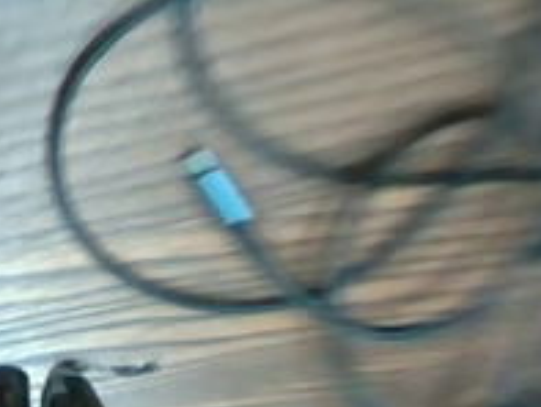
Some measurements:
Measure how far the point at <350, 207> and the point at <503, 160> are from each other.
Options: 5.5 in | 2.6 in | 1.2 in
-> 2.6 in
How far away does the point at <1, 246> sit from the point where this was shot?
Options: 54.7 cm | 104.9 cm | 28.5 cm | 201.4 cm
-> 28.5 cm
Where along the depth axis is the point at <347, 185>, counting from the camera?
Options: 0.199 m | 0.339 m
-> 0.339 m
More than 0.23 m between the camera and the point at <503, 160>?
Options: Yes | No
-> Yes
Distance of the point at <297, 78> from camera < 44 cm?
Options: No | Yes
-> Yes
